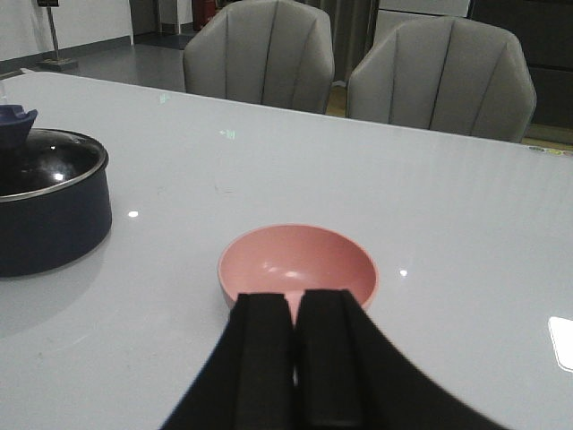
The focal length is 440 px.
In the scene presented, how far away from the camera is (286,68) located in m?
1.363

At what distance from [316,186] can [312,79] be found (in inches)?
28.88

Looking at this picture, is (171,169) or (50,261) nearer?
(50,261)

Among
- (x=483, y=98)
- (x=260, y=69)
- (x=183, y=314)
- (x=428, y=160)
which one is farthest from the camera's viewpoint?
(x=260, y=69)

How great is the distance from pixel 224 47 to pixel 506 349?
48.64 inches

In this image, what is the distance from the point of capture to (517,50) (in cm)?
113.8

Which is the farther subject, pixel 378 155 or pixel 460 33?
pixel 460 33

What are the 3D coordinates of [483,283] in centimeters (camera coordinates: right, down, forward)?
(20.7, 8.2, 46.1)

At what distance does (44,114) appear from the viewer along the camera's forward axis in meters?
0.825

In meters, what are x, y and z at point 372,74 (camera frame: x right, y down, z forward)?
(0.243, -0.355, 1.210)

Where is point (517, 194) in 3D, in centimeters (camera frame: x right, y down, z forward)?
(33.9, -1.4, 64.6)

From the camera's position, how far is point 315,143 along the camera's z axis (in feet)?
2.553

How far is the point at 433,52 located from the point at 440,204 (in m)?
0.780

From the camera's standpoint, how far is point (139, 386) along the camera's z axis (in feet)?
1.073

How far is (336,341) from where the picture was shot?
3.76 inches

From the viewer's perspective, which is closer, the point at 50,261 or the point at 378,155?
the point at 50,261

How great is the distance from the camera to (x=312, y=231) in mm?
427

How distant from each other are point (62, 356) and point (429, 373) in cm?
29.0

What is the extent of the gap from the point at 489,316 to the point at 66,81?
3.232ft

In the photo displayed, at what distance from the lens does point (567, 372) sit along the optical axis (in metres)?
0.365

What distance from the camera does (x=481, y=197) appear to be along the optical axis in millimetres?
631

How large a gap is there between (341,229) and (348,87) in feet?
2.534

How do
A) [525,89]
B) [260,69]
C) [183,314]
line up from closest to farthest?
1. [183,314]
2. [525,89]
3. [260,69]
